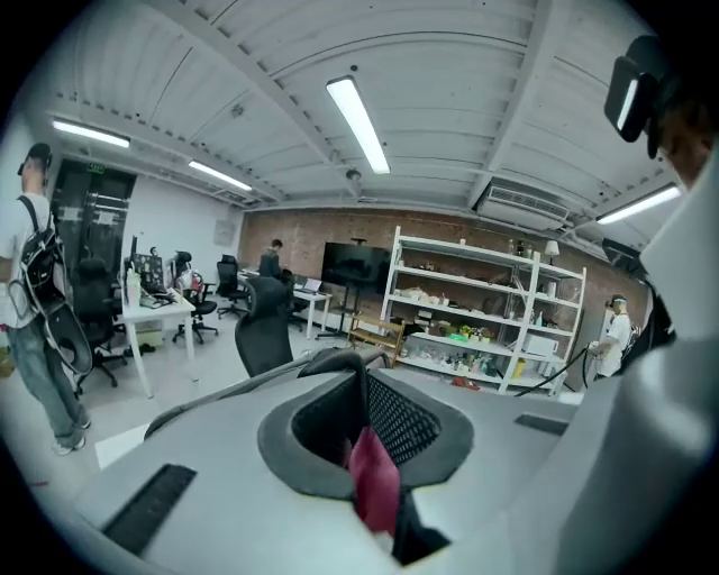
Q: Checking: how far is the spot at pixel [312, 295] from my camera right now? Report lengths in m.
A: about 2.870 m
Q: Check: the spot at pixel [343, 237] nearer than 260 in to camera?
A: yes
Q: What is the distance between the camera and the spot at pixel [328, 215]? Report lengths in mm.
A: about 3422 mm
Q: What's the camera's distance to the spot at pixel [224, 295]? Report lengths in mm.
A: about 2788 mm
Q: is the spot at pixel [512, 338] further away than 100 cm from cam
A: yes
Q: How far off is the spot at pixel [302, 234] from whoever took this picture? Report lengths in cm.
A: about 362.8 cm
